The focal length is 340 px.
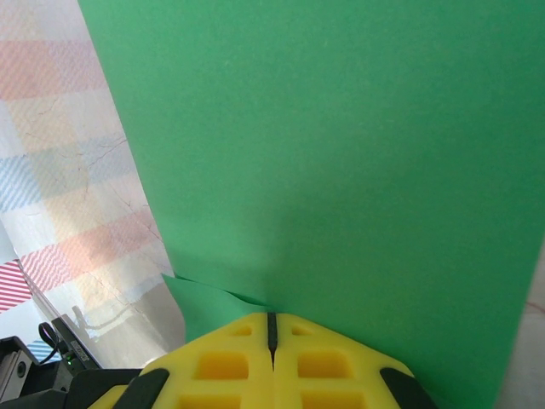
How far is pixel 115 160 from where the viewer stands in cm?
13.3

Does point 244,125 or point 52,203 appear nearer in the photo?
point 244,125

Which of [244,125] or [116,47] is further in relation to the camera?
[116,47]

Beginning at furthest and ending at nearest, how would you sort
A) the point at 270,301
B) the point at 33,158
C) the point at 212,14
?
1. the point at 33,158
2. the point at 270,301
3. the point at 212,14

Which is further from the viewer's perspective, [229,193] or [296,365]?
[229,193]

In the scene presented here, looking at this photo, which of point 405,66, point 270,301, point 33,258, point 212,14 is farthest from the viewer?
point 33,258

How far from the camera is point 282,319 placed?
0.085m

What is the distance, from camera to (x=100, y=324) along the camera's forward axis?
10.87 inches

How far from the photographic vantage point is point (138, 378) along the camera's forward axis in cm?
6.1

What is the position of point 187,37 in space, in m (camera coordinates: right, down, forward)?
(-0.019, -0.039, 0.078)

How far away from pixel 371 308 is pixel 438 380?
18 mm

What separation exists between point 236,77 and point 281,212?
3.2 centimetres

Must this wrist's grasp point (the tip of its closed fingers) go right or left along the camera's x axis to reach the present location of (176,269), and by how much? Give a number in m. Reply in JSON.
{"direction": "left", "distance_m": 0.037}

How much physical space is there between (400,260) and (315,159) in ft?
0.081

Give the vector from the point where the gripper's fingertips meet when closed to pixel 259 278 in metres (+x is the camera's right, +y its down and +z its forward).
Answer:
(-0.004, -0.015, 0.000)

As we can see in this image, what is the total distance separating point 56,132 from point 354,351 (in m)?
0.178

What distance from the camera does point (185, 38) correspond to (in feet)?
0.258

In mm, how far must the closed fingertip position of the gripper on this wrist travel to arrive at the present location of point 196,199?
44

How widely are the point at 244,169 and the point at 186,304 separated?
0.072 m

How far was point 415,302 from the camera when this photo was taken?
62mm

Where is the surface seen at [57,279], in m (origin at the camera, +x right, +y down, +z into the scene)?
(-0.221, 0.078, 0.347)

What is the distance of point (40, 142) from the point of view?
0.202 metres

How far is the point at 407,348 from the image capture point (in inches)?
2.64

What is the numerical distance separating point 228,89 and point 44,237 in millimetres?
310

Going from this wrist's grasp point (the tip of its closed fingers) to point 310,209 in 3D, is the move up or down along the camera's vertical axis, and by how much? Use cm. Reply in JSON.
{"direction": "up", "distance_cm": 3.4}

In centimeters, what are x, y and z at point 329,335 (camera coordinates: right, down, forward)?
(1.4, 2.9, 7.6)

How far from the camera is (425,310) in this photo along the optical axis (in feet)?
0.201
